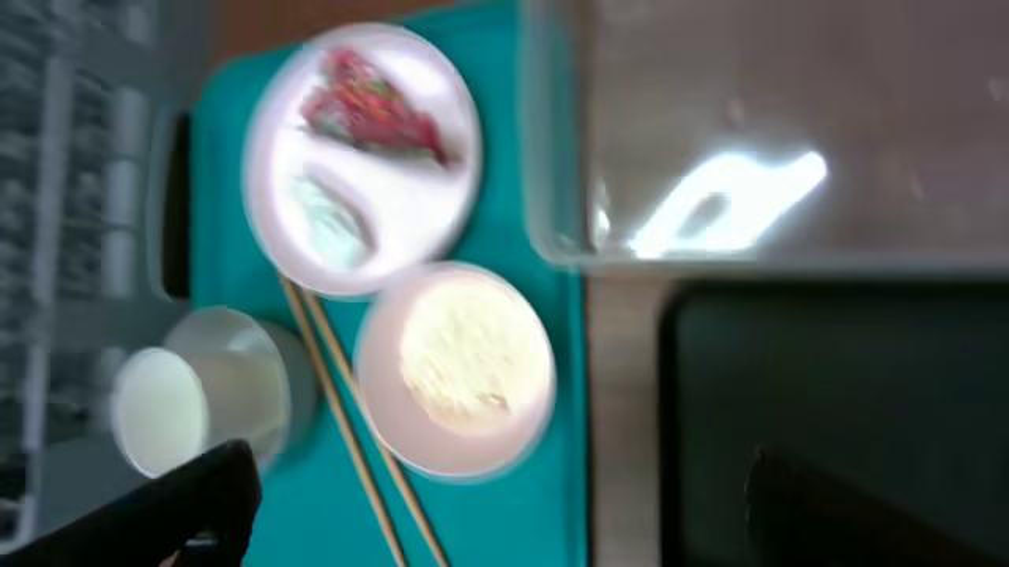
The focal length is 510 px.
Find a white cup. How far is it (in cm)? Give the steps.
Location: (194, 400)
Edge pixels: (112, 412), (282, 412)
Apparent size = 282 - 112 = 170 px
True size ~ 10.2 cm
Depth = focal length * true size / apparent size = 510 * 10.2 / 170 = 30.6 cm
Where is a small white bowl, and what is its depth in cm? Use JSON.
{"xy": [450, 455], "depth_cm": 30.3}
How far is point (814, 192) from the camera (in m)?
0.27
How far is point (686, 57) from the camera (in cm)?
29.7
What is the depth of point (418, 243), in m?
0.34
